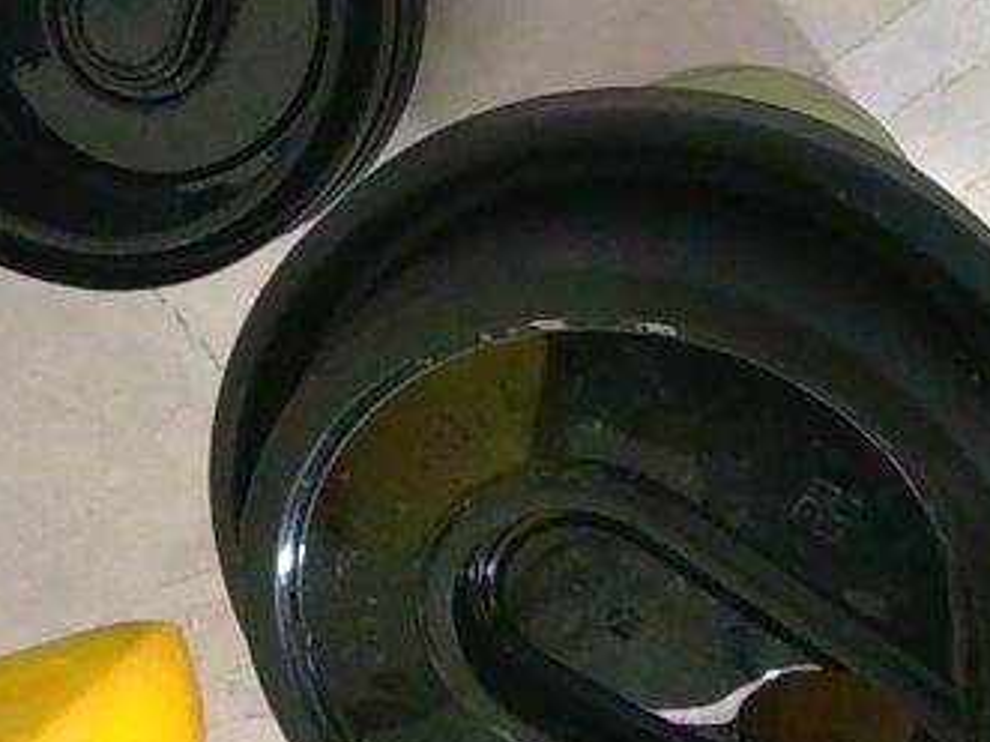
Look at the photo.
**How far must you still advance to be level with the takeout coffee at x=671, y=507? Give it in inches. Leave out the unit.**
0.2

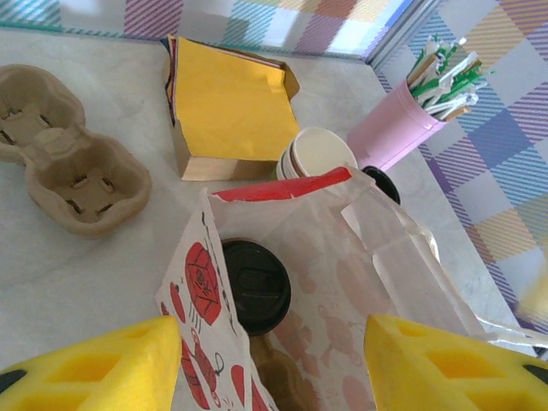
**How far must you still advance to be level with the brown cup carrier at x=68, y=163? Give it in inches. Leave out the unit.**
10.8

